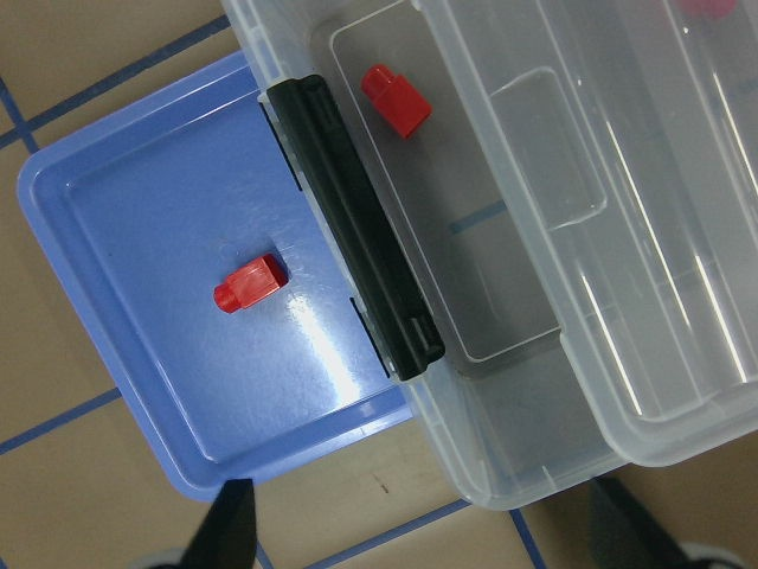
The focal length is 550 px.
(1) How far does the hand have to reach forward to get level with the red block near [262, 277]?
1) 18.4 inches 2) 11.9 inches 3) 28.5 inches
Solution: 2
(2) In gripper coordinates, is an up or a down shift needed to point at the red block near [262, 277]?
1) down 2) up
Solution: 2
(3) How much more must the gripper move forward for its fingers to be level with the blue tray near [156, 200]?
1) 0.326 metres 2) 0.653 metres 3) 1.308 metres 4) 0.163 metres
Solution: 1
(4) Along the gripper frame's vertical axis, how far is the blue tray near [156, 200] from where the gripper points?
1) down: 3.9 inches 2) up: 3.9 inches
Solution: 2
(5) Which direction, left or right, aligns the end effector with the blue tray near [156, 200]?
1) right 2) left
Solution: 2
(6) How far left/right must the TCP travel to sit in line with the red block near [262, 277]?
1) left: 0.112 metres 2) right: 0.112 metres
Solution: 1
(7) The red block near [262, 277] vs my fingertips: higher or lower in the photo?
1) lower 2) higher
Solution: 2
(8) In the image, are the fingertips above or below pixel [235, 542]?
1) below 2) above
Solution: 2
